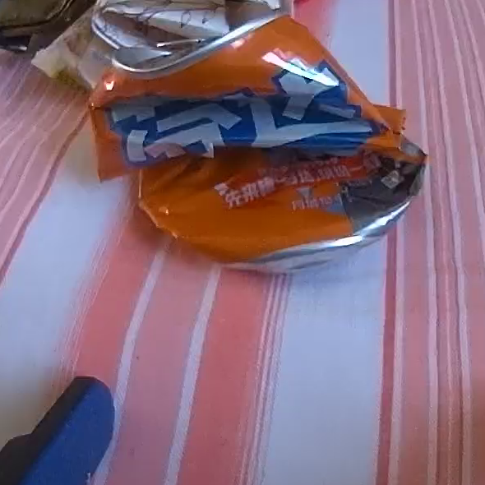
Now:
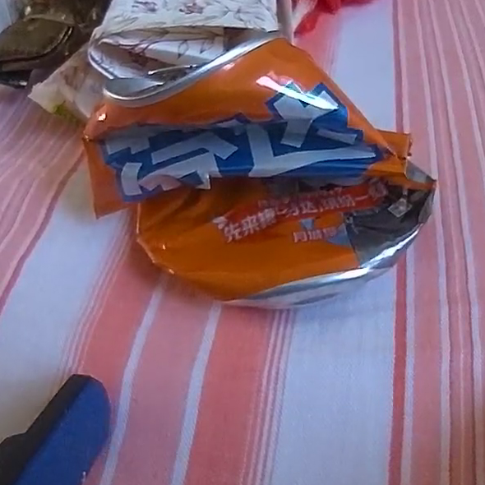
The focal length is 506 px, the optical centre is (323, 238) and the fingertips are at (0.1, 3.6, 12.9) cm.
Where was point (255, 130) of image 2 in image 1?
[259, 103]
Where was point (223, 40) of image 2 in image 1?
[224, 11]
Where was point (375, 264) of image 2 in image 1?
[368, 232]
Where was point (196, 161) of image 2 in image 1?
[200, 131]
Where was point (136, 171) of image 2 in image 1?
[142, 138]
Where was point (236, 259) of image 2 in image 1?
[236, 224]
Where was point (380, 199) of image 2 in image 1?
[373, 170]
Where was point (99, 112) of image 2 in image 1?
[107, 81]
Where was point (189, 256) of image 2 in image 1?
[191, 221]
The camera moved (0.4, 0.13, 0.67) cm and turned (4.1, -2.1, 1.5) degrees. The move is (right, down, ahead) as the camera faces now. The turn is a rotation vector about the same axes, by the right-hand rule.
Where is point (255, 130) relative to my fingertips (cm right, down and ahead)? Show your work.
Same point in image 1: (259, 103)
Lens distortion: small
Without the rotation = (259, 103) rotated by (-4.1, 2.1, -1.5) degrees = (276, 143)
Shift in x = 276 - 255 = 21 px
Pixels from centre = 276 - 323 = -47 px
Depth = (focal length * move right - pixels from centre * move ahead) / shift = (506 * 0.4 - (-47) * 0.67) / 21 = (202.4 - (-31.49)) / 21 = 233.89 / 21 = 11.1 cm
Right of the camera = (x - centre x) * depth / focal length = (255 - 323) * 11.1 / 506 = -1.5 cm
Down from the camera = (y - centre y) * depth / focal length = (130 - 238) * 11.1 / 506 = -2.4 cm
Offset = (right, down, depth) - fingertips = (-1.5, -2.4, 11.1) - (0.1, 3.6, 12.9) = (-1.6, -6.0, -1.8) cm
Would closing now pinch that exact spot? no
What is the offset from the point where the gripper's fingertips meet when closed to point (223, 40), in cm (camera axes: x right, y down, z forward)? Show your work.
Same point in image 1: (224, 11)
Lens distortion: significant, but it mostly cancels in the depth
Without the rotation = (224, 11) rotated by (-4.1, 2.1, -1.5) degrees = (240, 57)
Shift in x = 240 - 223 = 17 px
Pixels from centre = 240 - 323 = -83 px
Depth = (focal length * move right - pixels from centre * move ahead) / shift = (506 * 0.4 - (-83) * 0.67) / 17 = (202.4 - (-55.61)) / 17 = 258.01 / 17 = 15.2 cm
Right of the camera ~ -3.2 cm
Down from the camera ~ -6.4 cm
Offset = (right, down, depth) - fingertips = (-3.2, -6.4, 15.2) - (0.1, 3.6, 12.9) = (-3.3, -10.0, 2.3) cm
Would closing now pinch that exact spot? no
